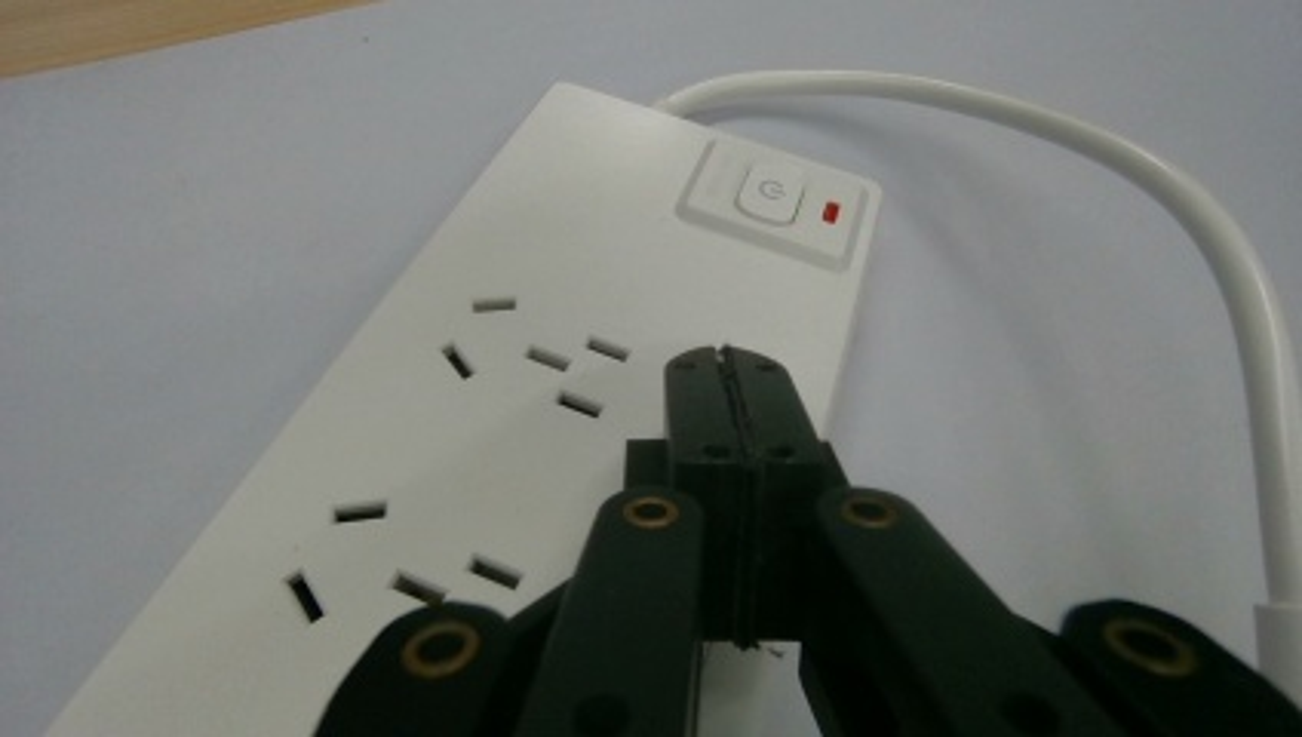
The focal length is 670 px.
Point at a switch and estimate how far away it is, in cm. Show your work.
Pixel: (772, 191)
Opposite edges: (745, 182), (801, 201)
Apparent span = sqrt((801 - 745)^2 + (201 - 182)^2) = 59 px
Physical span: about 1.3 cm
Depth = focal length * physical span / apparent span = 670 * 1.3 / 59 = 14.8 cm
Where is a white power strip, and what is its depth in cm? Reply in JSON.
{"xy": [649, 237], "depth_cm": 13.8}
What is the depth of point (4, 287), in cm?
14.6
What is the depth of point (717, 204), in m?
0.142
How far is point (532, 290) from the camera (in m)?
0.128
